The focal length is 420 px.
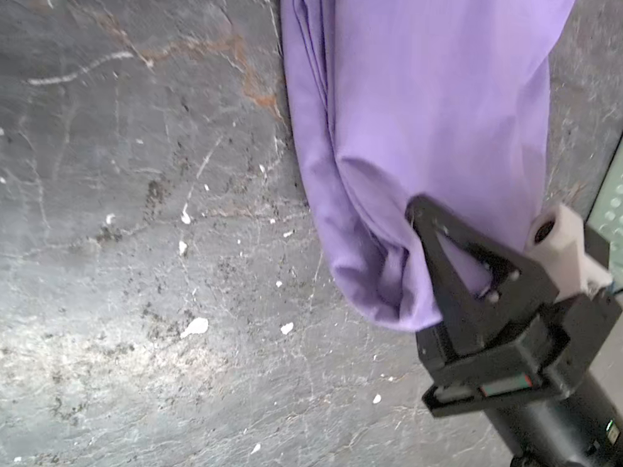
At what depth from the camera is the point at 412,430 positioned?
13.72 inches

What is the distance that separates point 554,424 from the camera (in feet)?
0.585

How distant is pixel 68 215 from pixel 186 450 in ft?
0.411

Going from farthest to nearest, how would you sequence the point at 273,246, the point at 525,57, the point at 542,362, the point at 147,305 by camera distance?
the point at 525,57
the point at 273,246
the point at 147,305
the point at 542,362

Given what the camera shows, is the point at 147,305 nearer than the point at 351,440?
Yes

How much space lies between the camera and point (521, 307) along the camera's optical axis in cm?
19.0

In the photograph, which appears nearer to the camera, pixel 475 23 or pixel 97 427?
pixel 97 427

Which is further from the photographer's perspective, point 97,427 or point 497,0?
point 497,0

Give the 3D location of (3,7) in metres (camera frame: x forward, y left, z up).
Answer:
(0.144, 0.091, 0.063)

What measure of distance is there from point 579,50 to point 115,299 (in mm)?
385

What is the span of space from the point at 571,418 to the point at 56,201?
0.748ft

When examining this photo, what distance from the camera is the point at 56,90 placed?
0.513 feet

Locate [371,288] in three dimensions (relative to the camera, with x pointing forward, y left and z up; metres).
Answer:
(0.222, -0.033, -0.028)

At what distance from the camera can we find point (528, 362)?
16.0cm

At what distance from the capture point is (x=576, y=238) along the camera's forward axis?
231 millimetres

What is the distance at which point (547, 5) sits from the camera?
256mm

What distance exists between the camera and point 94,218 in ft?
0.566

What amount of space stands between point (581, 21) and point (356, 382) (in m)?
0.326

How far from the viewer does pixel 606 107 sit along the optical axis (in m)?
0.400

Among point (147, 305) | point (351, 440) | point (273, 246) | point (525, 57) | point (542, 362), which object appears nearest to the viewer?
point (542, 362)

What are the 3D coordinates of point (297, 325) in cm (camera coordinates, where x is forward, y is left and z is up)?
(24.2, 0.7, -4.9)

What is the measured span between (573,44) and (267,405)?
0.352 metres

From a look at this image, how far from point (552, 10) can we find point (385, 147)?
0.502 ft
